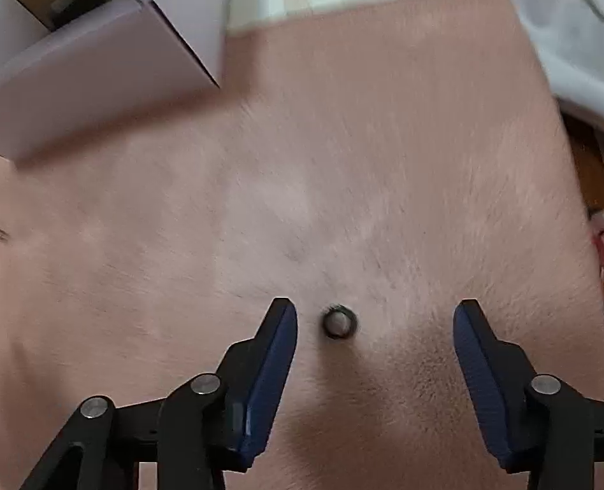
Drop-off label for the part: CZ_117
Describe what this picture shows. A gripper with two black fingers is held over a soft pink surface with a small dark ring on it and a pale box at the upper left.
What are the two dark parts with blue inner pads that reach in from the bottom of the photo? They are the fingers of a gripper.
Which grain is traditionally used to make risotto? Rice
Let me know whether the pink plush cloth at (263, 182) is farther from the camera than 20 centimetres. No.
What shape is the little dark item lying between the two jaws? A round ring
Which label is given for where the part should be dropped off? CZ_117
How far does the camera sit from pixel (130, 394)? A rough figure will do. Approximately 17 centimetres.
